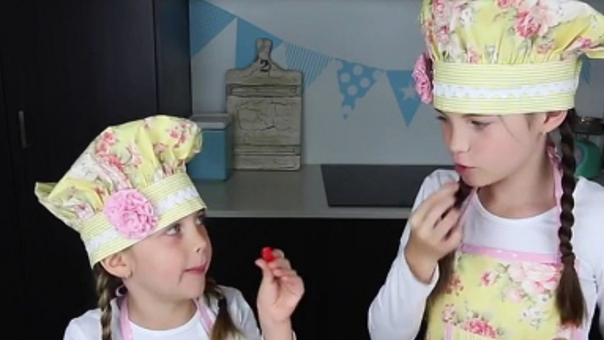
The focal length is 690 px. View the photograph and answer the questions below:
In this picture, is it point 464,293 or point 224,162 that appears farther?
point 224,162

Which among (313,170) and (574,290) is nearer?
(574,290)

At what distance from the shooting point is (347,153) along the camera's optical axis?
234 centimetres

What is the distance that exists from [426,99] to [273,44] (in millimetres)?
1254

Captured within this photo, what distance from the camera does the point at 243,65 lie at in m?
2.26

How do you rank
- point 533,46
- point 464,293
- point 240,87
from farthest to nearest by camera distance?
1. point 240,87
2. point 464,293
3. point 533,46

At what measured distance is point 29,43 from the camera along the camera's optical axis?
5.89ft

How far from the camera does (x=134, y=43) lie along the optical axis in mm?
1812

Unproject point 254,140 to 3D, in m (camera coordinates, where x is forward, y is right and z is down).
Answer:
(2.24, -0.15, -0.09)

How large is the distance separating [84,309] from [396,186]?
991mm

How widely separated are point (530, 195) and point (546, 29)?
291mm

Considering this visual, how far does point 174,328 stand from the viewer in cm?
108

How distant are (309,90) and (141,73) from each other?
0.64 meters

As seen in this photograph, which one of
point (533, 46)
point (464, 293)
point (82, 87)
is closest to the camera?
point (533, 46)

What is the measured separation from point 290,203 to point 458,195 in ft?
3.09

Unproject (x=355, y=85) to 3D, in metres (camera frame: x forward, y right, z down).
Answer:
(2.28, 0.17, -0.27)

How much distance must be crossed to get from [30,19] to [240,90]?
2.23 feet

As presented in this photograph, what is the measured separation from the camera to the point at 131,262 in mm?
995

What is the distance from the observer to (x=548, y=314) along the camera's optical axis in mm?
1061

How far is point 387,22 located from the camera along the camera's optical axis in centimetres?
224

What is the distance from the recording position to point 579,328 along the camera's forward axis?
3.51ft

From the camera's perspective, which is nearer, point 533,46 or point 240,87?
point 533,46

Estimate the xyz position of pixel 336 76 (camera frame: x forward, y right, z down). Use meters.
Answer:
(2.28, 0.11, -0.30)
